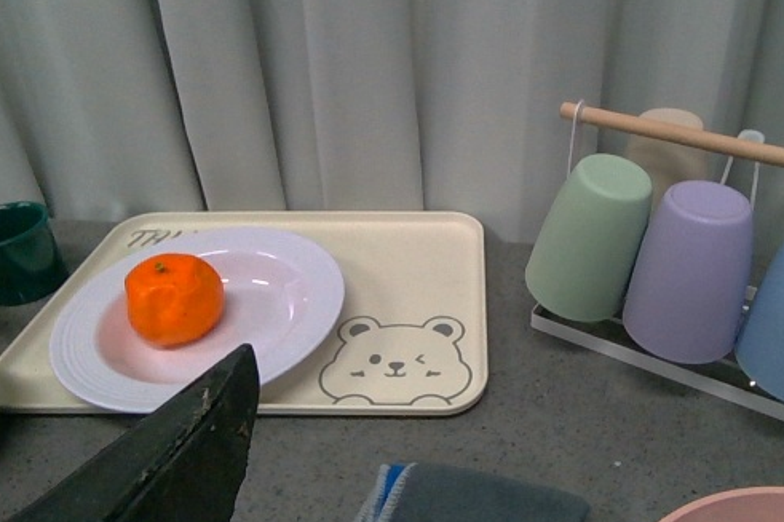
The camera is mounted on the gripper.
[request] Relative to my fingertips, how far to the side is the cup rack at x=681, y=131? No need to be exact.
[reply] Estimate: 16 cm to the right.
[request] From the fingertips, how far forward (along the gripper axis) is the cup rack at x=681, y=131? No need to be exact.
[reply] About 37 cm along the axis.
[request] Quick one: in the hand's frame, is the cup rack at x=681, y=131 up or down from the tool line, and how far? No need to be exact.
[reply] It's 11 cm down in the gripper's frame.
